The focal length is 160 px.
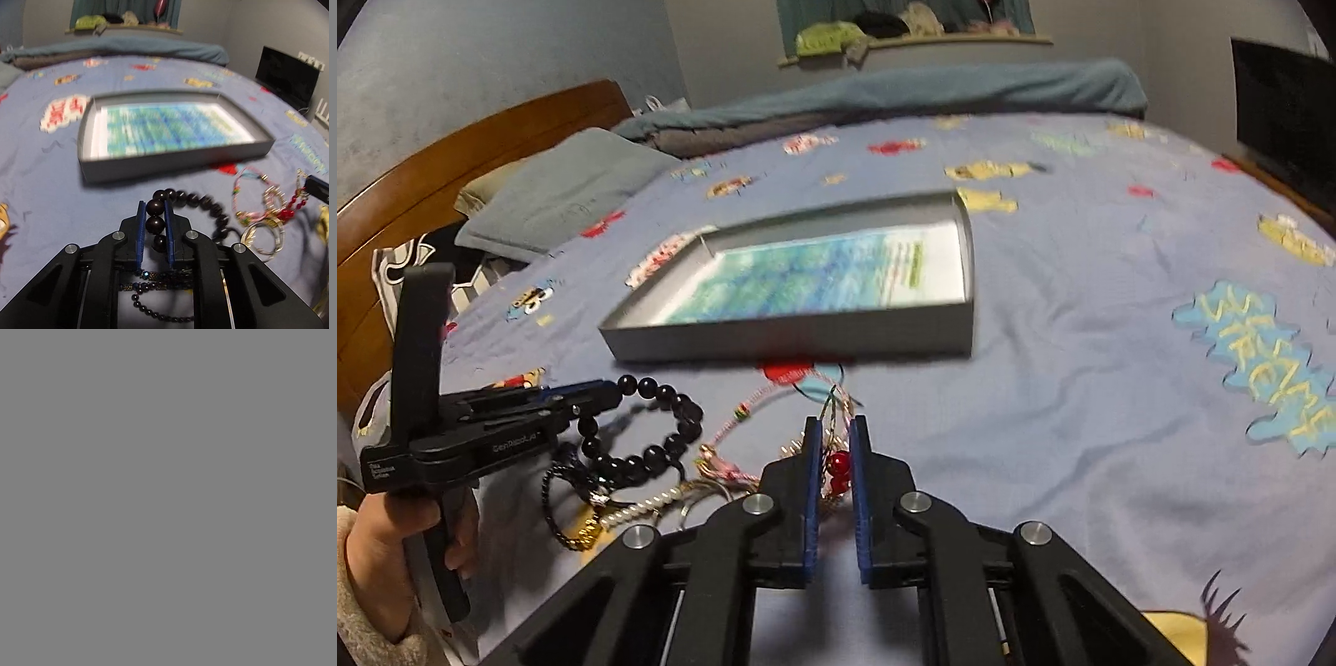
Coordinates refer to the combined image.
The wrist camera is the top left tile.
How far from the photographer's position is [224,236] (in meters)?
0.130

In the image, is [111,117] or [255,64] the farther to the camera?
[255,64]

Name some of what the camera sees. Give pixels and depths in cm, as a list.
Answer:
- bed (29, 177): 14.8 cm

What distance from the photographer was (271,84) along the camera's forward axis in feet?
3.901

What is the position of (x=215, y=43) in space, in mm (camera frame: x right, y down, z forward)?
(865, -1951, 1866)

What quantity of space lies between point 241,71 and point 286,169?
2038 millimetres

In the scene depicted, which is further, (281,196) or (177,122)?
(177,122)

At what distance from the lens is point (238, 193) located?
175 millimetres

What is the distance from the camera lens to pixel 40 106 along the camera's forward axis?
0.909 ft

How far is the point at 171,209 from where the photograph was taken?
10.5 cm

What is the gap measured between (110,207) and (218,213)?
0.365 feet

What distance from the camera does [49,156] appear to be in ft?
0.586

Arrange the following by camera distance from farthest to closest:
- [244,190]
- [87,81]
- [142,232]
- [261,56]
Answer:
1. [261,56]
2. [87,81]
3. [244,190]
4. [142,232]

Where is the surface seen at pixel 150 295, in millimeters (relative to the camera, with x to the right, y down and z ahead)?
(-9, 104, 90)

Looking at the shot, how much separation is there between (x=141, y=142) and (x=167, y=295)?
19.3 centimetres

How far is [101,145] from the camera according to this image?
8.26 inches

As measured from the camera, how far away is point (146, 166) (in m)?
0.167

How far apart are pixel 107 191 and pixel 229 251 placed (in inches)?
5.30
